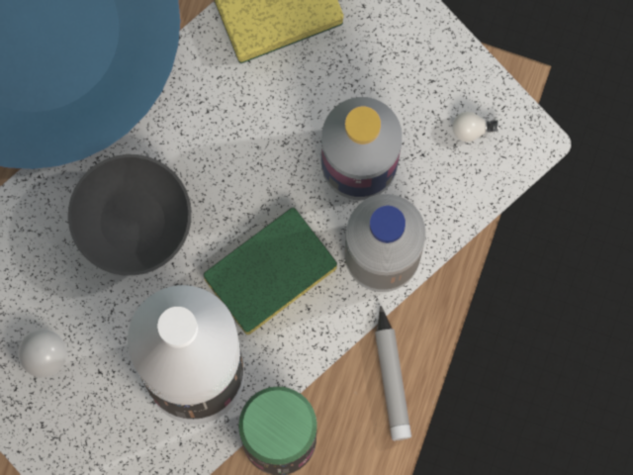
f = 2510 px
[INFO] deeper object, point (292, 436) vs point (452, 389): point (452, 389)
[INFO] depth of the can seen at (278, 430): 211 cm
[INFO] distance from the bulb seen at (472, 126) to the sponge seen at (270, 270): 22 cm
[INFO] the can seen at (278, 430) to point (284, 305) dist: 16 cm
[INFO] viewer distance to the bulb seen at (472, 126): 225 cm
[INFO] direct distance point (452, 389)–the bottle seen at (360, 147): 95 cm
